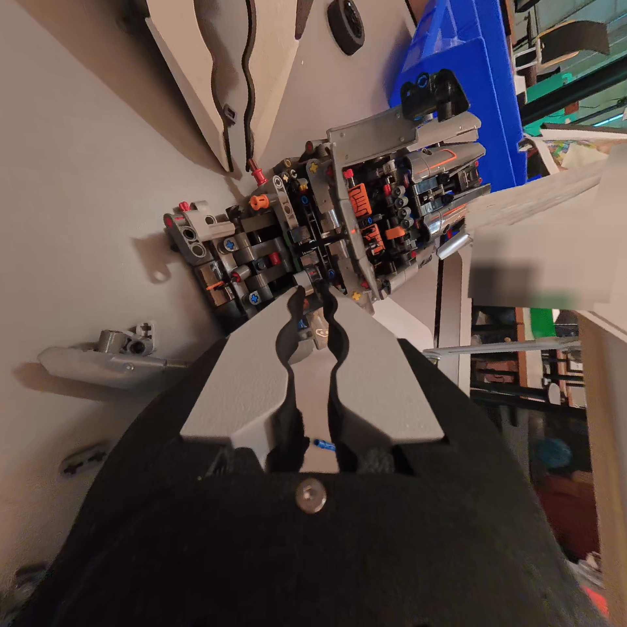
Operator: Let me know the depth of the spot at (433,589). In cm, please.
Robot: 3.9 centimeters
Operator: The spot at (588,578) or the spot at (27,169): which one is farther away from the camera?
Robot: The spot at (588,578)
Operator: Please tell me the depth of the spot at (590,38) as seen from the camera. In cm, please.
Robot: 186.4 centimeters
Operator: Between the spot at (199,71) and the spot at (266,146), how far is it? In cm, please.
Robot: 6.9 centimeters
Operator: The spot at (266,146) and the spot at (199,71): which is further from the camera?
Robot: The spot at (266,146)
Operator: How far would I have to move to get from the spot at (588,578) to the spot at (401,199) in a straight line? In cm, please.
Robot: 24.5 centimeters
